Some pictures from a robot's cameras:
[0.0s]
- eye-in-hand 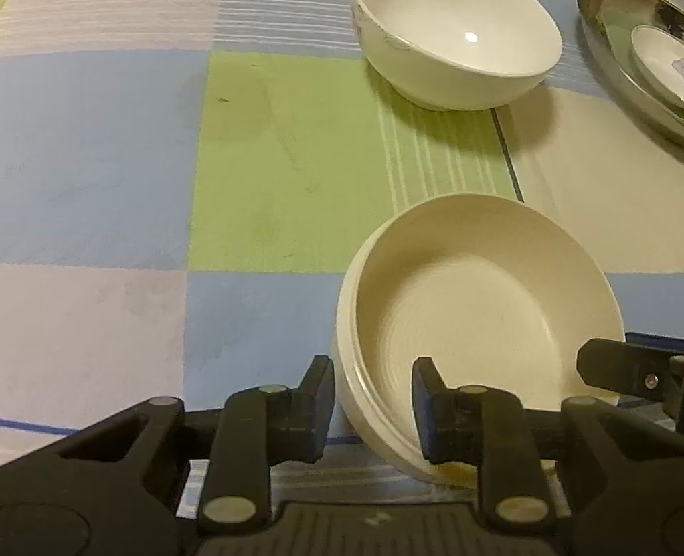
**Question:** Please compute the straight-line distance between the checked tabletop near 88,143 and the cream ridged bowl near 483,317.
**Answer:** 0.218 metres

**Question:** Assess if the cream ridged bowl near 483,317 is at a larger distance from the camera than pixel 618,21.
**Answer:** No

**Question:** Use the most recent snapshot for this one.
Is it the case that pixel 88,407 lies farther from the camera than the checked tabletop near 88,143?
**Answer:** No

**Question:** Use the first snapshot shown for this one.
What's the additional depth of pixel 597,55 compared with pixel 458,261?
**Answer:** 0.095 metres

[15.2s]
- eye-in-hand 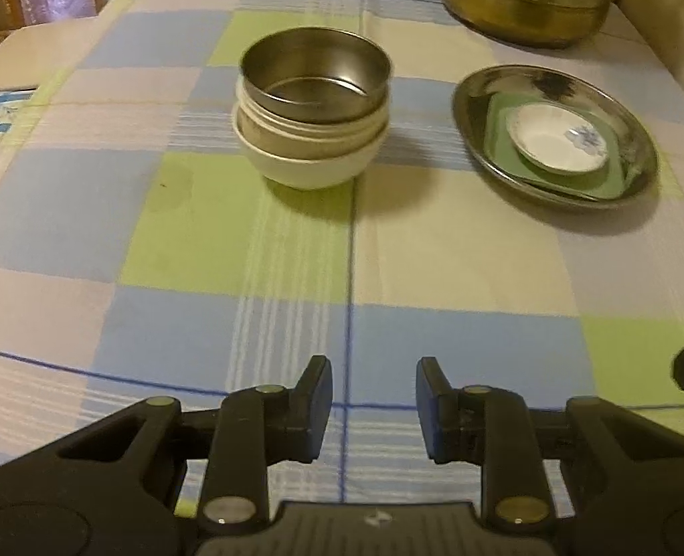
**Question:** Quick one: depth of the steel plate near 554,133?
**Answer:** 0.463 metres

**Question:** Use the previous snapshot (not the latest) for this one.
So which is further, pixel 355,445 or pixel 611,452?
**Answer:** Pixel 355,445

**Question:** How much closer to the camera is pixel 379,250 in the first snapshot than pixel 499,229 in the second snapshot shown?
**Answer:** 0.209 metres

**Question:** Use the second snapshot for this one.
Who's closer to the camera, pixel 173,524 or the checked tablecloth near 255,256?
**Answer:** Pixel 173,524

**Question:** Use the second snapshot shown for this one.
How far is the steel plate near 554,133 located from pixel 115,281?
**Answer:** 0.432 metres

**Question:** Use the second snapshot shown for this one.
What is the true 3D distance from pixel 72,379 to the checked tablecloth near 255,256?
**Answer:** 0.166 metres

